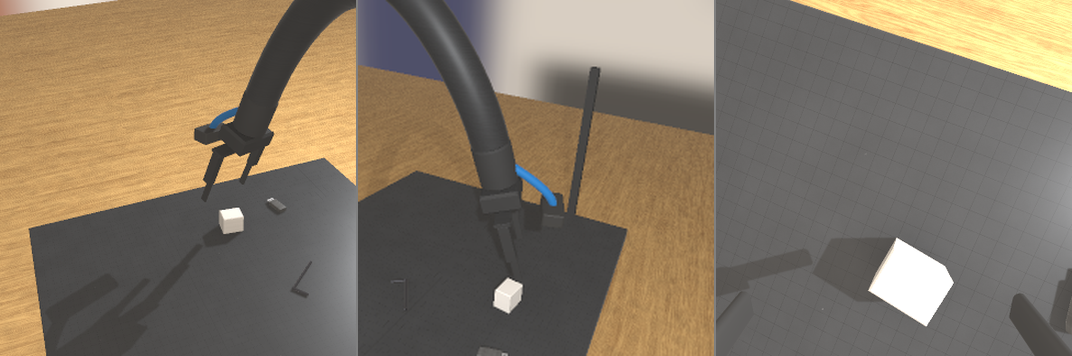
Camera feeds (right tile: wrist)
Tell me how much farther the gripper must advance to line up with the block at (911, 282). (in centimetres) Still 4.7 centimetres.
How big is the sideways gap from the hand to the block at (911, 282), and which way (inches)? Estimate: 0.8 inches right.
